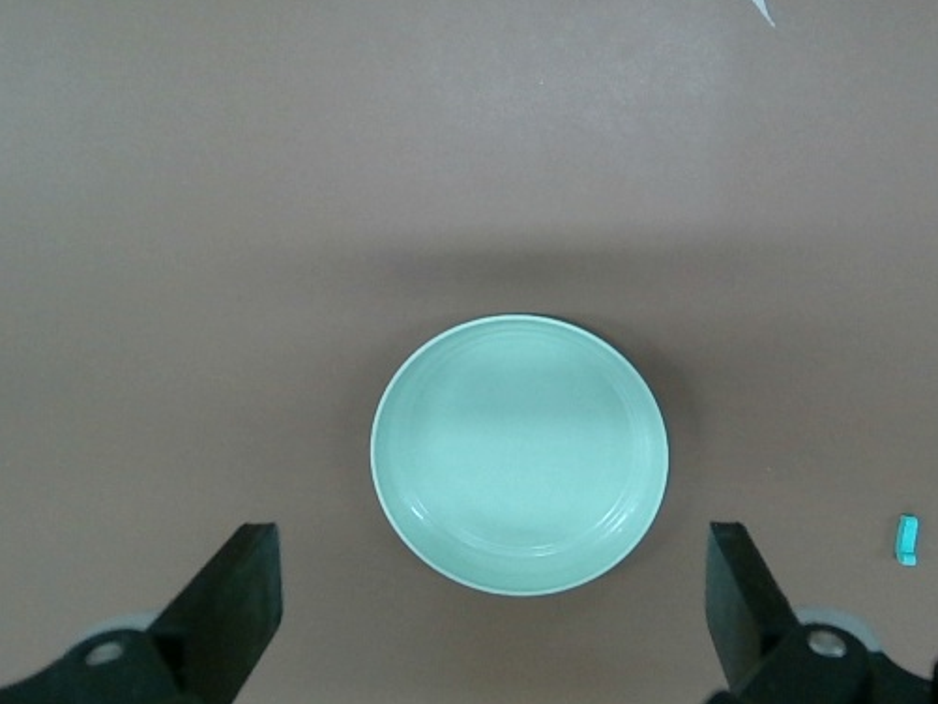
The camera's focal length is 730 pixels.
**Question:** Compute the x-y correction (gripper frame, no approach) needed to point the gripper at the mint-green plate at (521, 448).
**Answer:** You'd move 0.004 m to the left and 0.094 m down.

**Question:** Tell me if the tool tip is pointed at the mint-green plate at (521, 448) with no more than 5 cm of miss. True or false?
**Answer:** False.

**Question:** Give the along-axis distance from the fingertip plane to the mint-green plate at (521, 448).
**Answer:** 0.329 m more.

